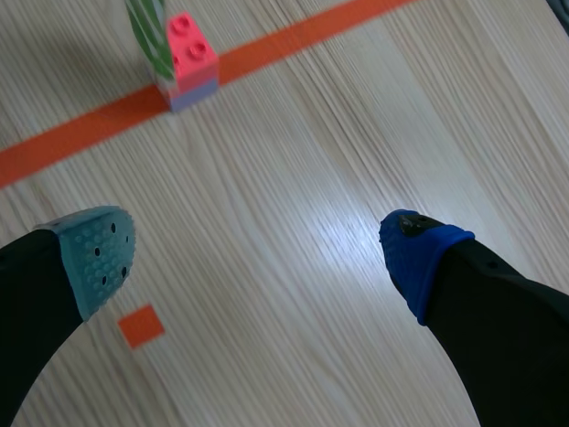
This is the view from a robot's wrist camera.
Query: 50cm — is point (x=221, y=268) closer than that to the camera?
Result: yes
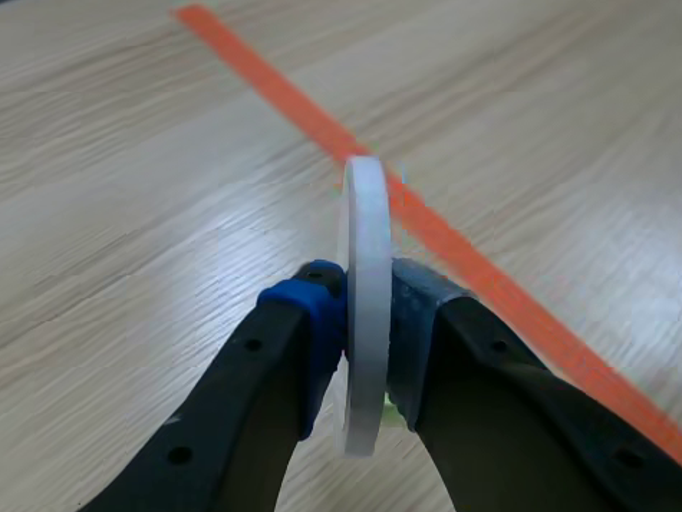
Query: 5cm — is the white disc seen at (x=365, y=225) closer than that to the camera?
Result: no
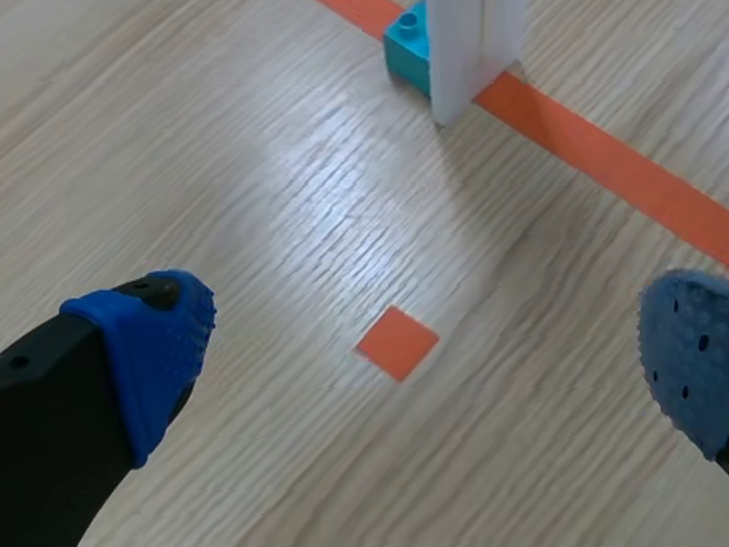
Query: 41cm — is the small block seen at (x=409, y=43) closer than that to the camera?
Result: yes
